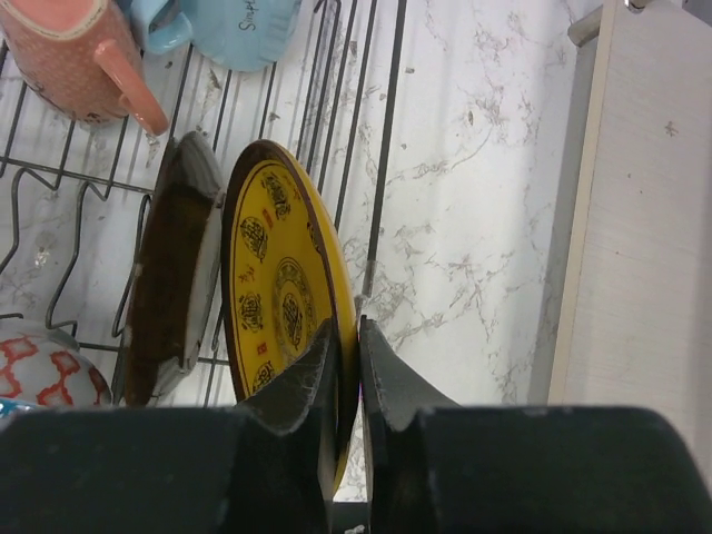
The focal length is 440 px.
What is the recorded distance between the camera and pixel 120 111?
0.277m

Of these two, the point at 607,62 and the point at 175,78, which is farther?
the point at 607,62

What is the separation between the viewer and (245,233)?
215 mm

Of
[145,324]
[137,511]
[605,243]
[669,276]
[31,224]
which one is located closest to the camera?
[137,511]

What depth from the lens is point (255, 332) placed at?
0.222 metres

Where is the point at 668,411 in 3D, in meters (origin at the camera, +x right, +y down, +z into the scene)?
(0.290, 0.132, 0.397)

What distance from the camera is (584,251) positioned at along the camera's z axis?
37.3 centimetres

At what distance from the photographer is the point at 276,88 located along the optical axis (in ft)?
1.158

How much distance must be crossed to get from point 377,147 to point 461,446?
36.9 cm

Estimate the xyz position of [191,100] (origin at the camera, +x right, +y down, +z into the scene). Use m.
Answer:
(-0.124, -0.128, 0.330)

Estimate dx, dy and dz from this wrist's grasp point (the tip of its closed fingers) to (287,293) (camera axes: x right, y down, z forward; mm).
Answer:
(-27, -10, 40)

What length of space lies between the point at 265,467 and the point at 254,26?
29.1cm

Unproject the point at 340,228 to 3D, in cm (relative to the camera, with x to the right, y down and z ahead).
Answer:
(-1.1, -3.3, 36.6)

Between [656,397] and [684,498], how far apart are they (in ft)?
1.491

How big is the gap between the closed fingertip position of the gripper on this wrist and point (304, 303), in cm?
3.2

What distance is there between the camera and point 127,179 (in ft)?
1.025

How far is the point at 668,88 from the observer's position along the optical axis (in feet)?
1.383

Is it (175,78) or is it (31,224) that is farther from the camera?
(175,78)

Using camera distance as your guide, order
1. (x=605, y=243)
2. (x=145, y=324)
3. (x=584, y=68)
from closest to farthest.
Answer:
(x=145, y=324)
(x=605, y=243)
(x=584, y=68)

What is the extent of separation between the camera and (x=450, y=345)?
1.300 ft

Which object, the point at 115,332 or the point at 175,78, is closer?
the point at 115,332

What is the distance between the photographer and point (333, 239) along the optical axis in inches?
4.92

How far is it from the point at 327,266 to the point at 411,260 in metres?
0.271

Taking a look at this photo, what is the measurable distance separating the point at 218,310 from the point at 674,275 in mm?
418

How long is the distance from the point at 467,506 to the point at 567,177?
0.490 m

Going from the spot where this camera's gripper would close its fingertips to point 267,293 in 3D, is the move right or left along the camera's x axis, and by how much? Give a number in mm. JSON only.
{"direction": "left", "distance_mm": 39}

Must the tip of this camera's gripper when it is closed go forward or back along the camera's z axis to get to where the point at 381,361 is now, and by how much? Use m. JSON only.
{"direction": "back", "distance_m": 0.046}
